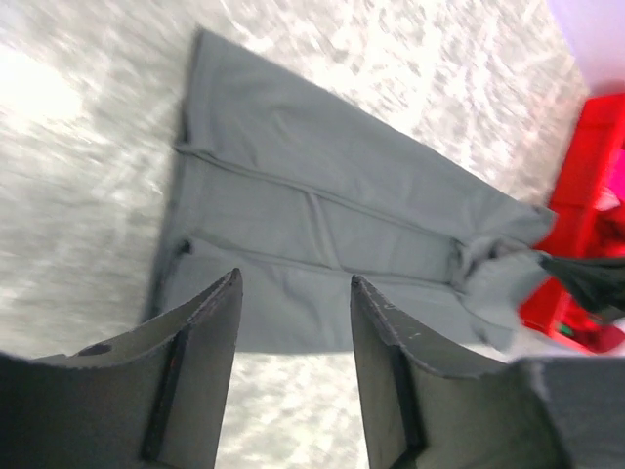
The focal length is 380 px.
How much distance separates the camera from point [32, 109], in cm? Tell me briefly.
The distance between the lens and point [32, 109] is 21.8 cm.
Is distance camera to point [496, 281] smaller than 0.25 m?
no
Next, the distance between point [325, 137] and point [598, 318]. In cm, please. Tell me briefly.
A straight line from point [325, 137] to point [598, 318] would be 40.6 cm long.
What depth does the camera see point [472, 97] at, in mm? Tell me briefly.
In camera coordinates, point [472, 97] has a depth of 468 mm.
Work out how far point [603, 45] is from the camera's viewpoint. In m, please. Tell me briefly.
From the lens, point [603, 45] is about 0.578 m away.
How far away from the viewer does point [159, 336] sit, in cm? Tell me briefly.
The distance from the camera to point [159, 336] is 8.4 cm.
